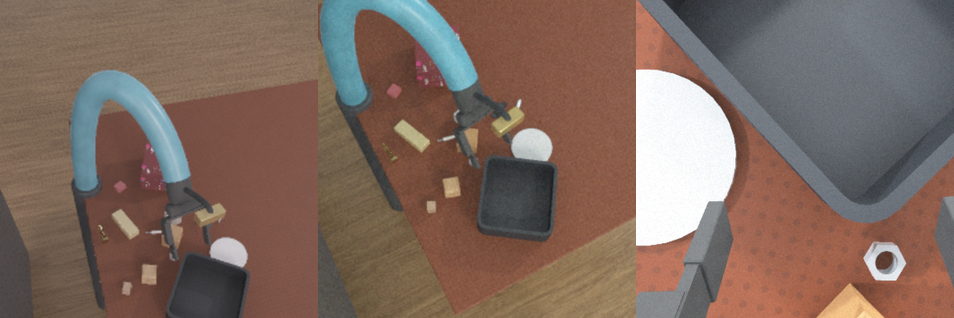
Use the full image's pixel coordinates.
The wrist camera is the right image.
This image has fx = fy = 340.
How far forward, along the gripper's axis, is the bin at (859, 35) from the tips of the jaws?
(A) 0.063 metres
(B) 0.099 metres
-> B
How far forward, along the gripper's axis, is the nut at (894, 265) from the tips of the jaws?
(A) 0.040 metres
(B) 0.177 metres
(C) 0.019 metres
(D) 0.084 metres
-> C
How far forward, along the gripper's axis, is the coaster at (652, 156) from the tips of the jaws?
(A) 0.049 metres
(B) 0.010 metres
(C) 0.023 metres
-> A
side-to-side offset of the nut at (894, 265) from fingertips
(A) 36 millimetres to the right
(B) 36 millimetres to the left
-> A
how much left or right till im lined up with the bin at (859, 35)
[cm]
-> 1.7 centimetres to the right
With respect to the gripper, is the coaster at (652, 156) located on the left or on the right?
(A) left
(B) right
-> A
